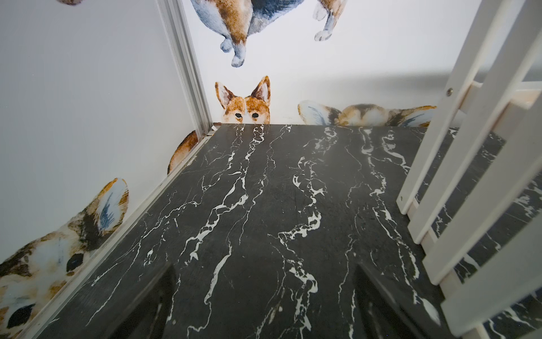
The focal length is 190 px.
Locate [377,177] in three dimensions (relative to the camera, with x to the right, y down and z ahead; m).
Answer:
(0.175, 0.017, 0.294)

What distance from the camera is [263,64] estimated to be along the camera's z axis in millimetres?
427

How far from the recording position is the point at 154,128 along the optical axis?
1.272 feet

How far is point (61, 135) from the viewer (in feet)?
0.800

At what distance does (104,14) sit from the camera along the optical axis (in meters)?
0.279

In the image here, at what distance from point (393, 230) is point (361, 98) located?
28.8cm

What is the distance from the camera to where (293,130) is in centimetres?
43.7

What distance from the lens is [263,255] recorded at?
0.707ft

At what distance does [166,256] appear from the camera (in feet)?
0.747

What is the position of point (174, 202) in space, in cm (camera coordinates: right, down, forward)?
(-14.1, 5.4, 29.4)

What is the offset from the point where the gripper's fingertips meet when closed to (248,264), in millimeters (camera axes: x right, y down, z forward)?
(-19, 51, 114)

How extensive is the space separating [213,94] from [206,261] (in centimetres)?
40.2

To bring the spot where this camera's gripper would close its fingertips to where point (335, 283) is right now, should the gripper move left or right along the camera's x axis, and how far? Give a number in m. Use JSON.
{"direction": "right", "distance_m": 0.069}

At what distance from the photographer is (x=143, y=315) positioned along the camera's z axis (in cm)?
7.8

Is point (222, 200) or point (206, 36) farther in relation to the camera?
point (206, 36)

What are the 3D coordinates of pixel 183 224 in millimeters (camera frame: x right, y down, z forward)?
(-113, 76, 262)

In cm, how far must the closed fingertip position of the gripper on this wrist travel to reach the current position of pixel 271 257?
12.6

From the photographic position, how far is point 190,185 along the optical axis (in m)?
0.323

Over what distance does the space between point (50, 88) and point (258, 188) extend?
28.6 centimetres

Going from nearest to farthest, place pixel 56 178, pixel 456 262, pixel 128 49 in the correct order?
pixel 456 262
pixel 56 178
pixel 128 49

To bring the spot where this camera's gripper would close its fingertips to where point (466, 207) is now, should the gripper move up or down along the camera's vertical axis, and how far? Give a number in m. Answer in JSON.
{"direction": "up", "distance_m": 0.021}

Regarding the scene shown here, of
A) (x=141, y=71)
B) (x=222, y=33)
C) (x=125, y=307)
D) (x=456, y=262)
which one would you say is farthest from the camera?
(x=222, y=33)

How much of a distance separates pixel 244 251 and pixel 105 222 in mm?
245

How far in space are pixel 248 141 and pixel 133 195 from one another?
9.48 inches

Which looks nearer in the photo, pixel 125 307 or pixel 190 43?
pixel 125 307

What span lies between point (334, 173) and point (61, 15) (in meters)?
0.417

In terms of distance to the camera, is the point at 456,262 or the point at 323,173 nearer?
the point at 456,262
